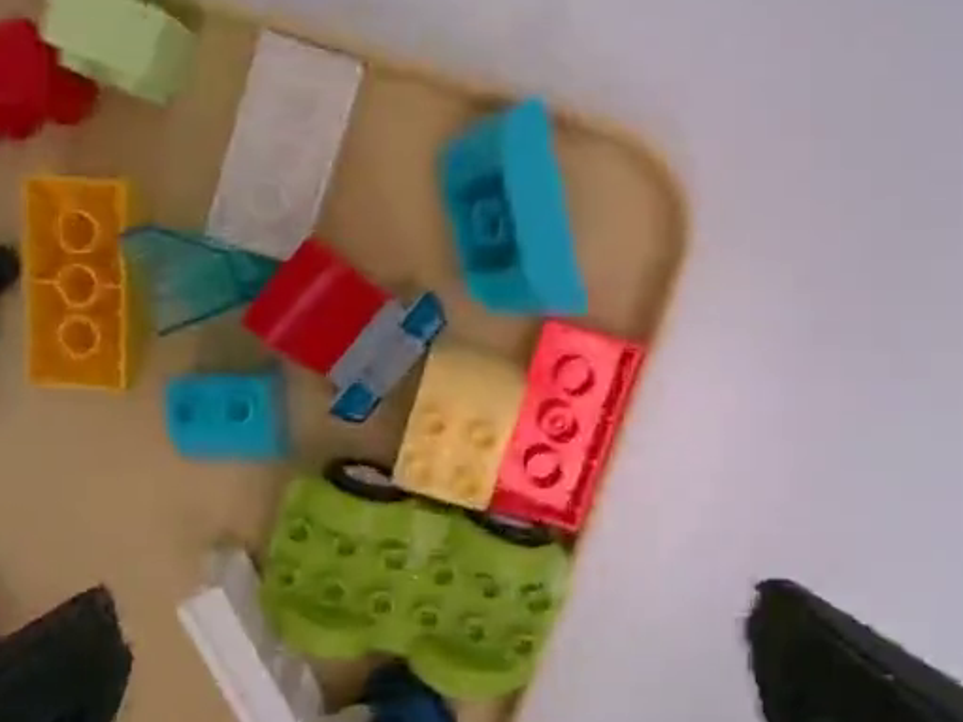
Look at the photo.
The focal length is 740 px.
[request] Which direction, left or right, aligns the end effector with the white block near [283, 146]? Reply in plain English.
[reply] The lateral correction needed for the white block near [283, 146] is to the left.
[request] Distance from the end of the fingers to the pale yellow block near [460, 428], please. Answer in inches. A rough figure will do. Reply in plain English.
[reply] The straight-line distance between the gripper tips and the pale yellow block near [460, 428] is 6 inches.
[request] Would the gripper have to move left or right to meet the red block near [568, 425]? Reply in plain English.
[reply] To line up with the red block near [568, 425], the gripper must shift right.
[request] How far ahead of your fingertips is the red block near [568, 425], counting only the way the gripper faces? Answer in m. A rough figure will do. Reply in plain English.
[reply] The forward offset of the red block near [568, 425] from the gripper's fingertips along the tool axis is 0.14 meters.
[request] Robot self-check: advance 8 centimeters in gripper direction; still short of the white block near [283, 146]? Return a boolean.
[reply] true
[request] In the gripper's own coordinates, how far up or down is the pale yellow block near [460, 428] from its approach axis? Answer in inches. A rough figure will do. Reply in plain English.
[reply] The up/down offset of the pale yellow block near [460, 428] from the tool axis, in gripper coordinates, is 2 inches down.
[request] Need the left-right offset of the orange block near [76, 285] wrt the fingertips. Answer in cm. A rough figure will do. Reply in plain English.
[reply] To be in line with the orange block near [76, 285], the fingertips should slide 11 centimeters to the left.
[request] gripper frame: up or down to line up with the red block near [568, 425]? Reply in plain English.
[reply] To aim directly at the red block near [568, 425], the end effector must shift, in its own frame, down.
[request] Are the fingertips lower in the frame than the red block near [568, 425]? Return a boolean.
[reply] True.
